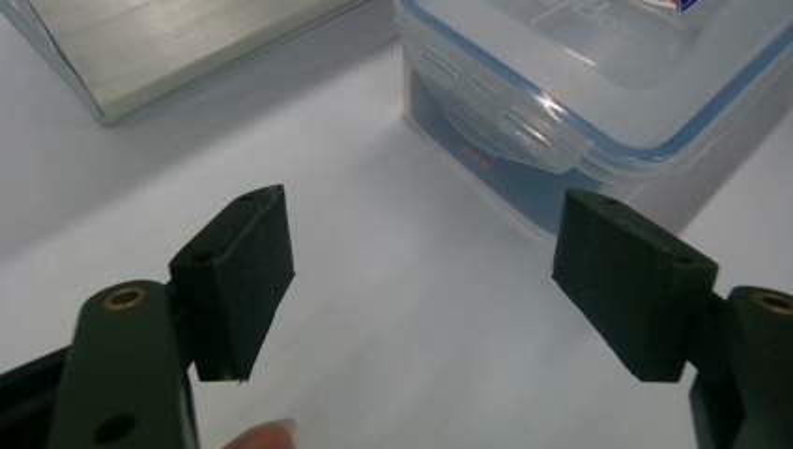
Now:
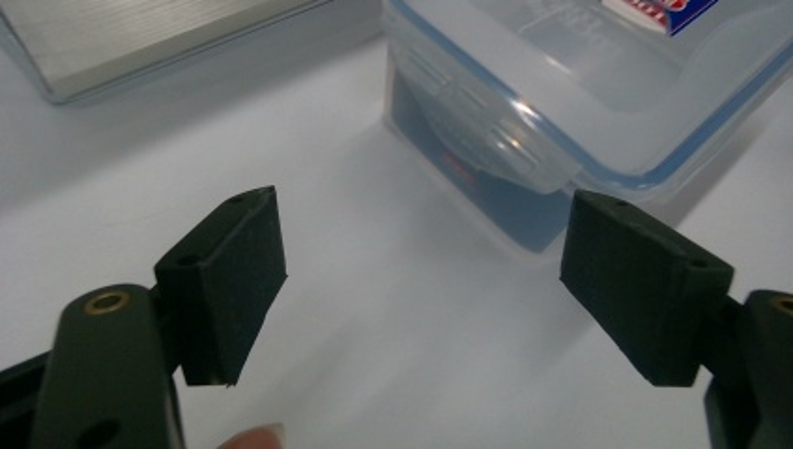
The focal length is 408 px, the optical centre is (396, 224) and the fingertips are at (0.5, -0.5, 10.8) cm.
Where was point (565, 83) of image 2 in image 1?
[574, 65]
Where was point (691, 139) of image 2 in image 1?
[706, 109]
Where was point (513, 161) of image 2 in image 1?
[527, 145]
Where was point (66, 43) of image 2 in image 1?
[114, 71]
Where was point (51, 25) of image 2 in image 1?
[100, 55]
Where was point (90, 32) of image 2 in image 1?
[134, 59]
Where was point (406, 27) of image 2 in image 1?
[418, 26]
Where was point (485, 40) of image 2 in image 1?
[494, 31]
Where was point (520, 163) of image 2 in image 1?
[534, 146]
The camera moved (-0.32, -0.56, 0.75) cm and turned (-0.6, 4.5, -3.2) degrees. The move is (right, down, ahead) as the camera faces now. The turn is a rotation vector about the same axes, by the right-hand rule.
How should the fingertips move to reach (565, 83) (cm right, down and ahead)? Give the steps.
Same point in image 1: (574, 65)
Lens distortion: small
Without the rotation = (574, 65) rotated by (0.6, -4.5, 3.2) degrees = (546, 74)
Shift in x = 546 - 565 = -19 px
Pixels from centre = 546 - 396 = 150 px
Depth = (focal length * move right - pixels from centre * move ahead) / shift = (408 * (-0.32) - 150 * 0.75) / (-19) = (-130.56 - 112.5) / (-19) = -243.06 / (-19) = 12.8 cm
Right of the camera = (x - centre x) * depth / focal length = (565 - 396) * 12.8 / 408 = 5.3 cm
Down from the camera = (y - centre y) * depth / focal length = (83 - 224) * 12.8 / 408 = -4.4 cm
From the fingertips = (right, down, depth) - fingertips = (5.3, -4.4, 12.8) - (0.5, -0.5, 10.8) = (4.8, -3.9, 2.0) cm
Between the fingers? no
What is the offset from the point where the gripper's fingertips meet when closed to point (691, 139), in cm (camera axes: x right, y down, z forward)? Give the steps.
Same point in image 1: (706, 109)
Lens distortion: small
Without the rotation = (706, 109) rotated by (0.6, -4.5, 3.2) degrees = (665, 126)
Shift in x = 665 - 691 = -26 px
Pixels from centre = 665 - 396 = 269 px
Depth = (focal length * move right - pixels from centre * move ahead) / shift = (408 * (-0.32) - 269 * 0.75) / (-26) = (-130.56 - 201.75) / (-26) = -332.31 / (-26) = 12.8 cm
Right of the camera = (x - centre x) * depth / focal length = (691 - 396) * 12.8 / 408 = 9.3 cm
Down from the camera = (y - centre y) * depth / focal length = (139 - 224) * 12.8 / 408 = -2.7 cm
From the fingertips = (right, down, depth) - fingertips = (9.3, -2.7, 12.8) - (0.5, -0.5, 10.8) = (8.8, -2.2, 2.0) cm
Between the fingers? no
